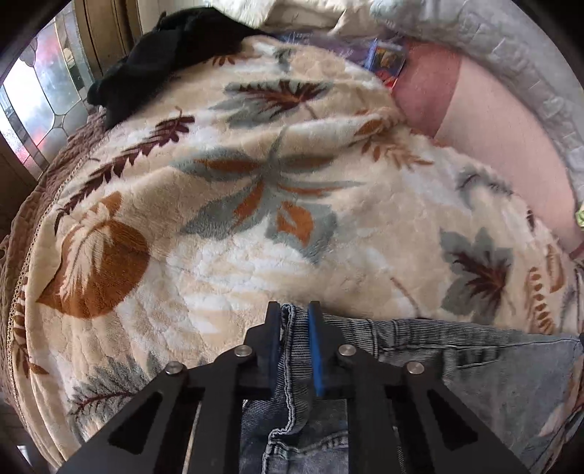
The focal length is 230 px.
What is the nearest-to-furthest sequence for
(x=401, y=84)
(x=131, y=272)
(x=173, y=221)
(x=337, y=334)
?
1. (x=337, y=334)
2. (x=131, y=272)
3. (x=173, y=221)
4. (x=401, y=84)

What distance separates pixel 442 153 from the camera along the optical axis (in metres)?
0.271

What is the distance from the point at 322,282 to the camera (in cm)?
15.4

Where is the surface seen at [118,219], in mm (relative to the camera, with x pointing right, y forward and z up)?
(-133, 134, 24)

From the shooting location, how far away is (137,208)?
0.467 feet

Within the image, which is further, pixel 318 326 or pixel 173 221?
pixel 173 221

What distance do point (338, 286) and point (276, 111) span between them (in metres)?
0.204

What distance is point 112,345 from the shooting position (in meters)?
0.119

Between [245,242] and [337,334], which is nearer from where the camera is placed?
[337,334]

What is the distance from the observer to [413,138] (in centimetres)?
27.3

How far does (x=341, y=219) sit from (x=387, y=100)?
25.4cm

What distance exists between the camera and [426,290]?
0.172m

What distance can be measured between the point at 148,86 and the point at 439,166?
1.489 feet

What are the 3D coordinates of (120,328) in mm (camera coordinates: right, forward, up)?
(-128, 125, -59)

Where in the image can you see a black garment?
(168, 51)

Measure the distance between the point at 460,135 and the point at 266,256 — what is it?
0.393 meters

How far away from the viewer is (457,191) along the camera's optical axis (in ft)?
0.769

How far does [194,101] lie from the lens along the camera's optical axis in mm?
237

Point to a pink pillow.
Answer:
[493,128]

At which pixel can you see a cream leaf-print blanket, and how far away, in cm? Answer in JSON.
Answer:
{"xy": [277, 204], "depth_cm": 18.3}
